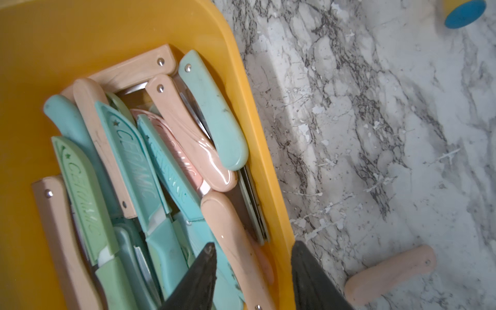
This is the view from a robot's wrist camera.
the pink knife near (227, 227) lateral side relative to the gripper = Left
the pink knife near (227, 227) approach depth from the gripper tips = 2.7 cm
